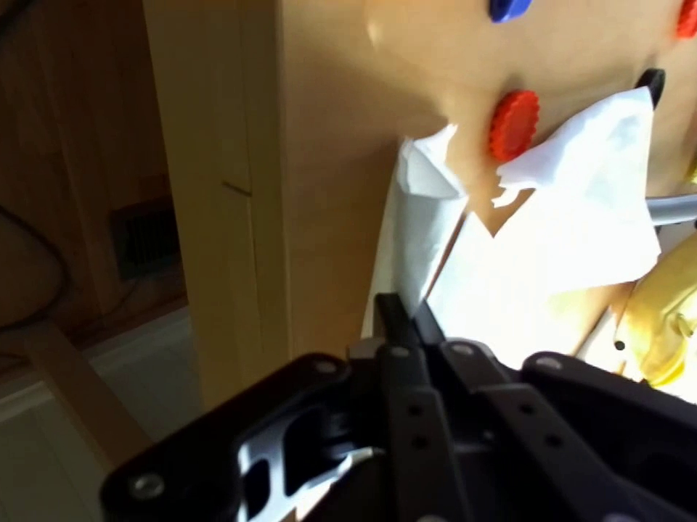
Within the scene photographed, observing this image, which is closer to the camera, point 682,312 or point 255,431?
point 255,431

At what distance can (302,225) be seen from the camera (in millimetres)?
169

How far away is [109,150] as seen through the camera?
79.3 centimetres

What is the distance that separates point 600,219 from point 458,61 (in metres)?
0.177

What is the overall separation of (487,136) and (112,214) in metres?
0.738

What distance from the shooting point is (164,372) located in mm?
860

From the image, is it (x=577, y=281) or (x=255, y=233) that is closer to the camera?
(x=255, y=233)

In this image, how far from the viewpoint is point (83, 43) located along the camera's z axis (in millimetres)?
719

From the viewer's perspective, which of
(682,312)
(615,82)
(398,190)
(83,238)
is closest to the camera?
(398,190)

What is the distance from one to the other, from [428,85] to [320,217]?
63 millimetres

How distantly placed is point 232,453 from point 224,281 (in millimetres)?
122

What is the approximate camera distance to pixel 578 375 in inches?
4.72

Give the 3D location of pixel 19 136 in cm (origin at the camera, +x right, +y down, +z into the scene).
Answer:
(-45.1, -17.1, 70.0)

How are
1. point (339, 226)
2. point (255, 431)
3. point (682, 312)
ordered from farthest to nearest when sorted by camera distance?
point (682, 312), point (339, 226), point (255, 431)

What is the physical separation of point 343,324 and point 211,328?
65 mm

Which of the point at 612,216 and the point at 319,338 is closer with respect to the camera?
the point at 319,338

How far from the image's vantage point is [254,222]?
0.176 m

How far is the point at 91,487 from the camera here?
76.8 centimetres

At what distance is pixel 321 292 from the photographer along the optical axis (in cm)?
18.8

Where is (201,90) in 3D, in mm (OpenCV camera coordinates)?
(-51, -59, 180)

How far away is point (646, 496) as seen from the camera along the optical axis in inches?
3.14

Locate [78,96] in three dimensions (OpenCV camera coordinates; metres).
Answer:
(-0.386, -0.237, 0.737)

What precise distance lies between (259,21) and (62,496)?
0.836 metres
